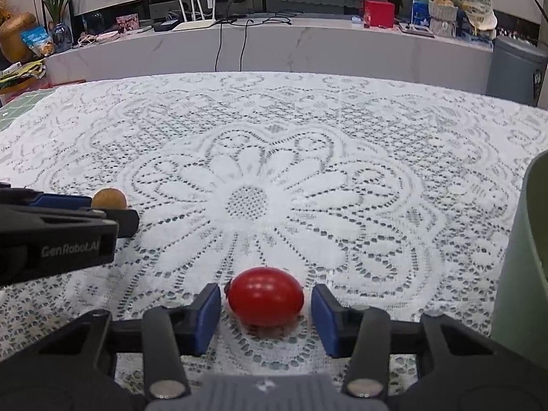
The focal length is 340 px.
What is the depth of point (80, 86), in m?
0.519
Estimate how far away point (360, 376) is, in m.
0.062
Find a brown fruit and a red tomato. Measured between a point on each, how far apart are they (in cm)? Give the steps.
Brown fruit: at (110, 198), depth ≈ 21.4 cm
Red tomato: at (265, 297), depth ≈ 13.5 cm
Difference in the image plane ≈ 11.5 cm
Depth difference = 21.4 - 13.5 = 7.9 cm
Distance = √(difference in the image plane² + depth difference²) = √(11.5² + 7.9²) = 14.0 cm
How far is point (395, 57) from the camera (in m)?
1.285
